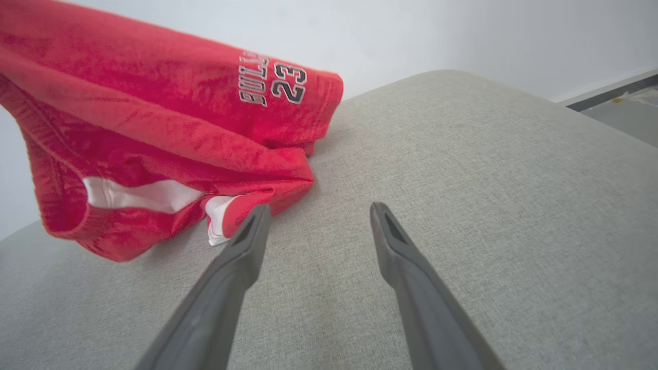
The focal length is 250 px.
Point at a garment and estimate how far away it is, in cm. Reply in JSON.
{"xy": [154, 133], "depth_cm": 17.6}
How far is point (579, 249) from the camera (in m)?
0.155
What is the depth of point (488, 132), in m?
0.258
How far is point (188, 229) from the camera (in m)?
0.271
